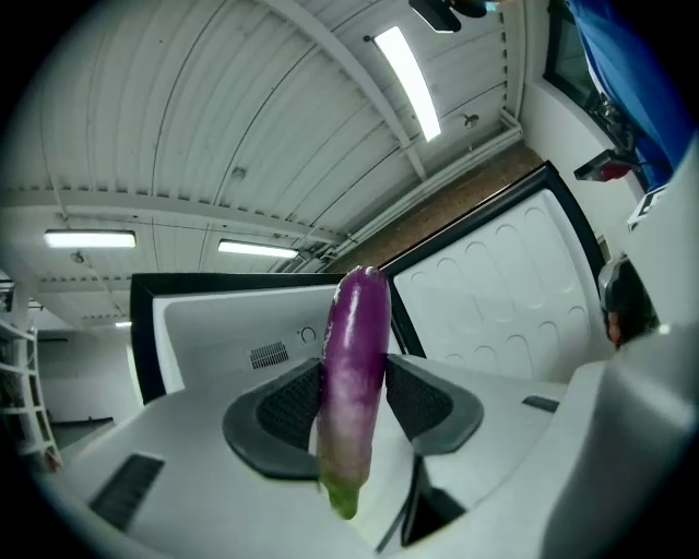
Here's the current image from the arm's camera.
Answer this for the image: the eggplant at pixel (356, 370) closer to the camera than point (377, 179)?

Yes

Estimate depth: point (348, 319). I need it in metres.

0.100 m

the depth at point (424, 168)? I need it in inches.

87.4 in

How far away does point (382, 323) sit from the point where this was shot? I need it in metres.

0.106 m

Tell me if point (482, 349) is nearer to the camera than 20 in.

Yes

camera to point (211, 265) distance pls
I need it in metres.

2.492 m

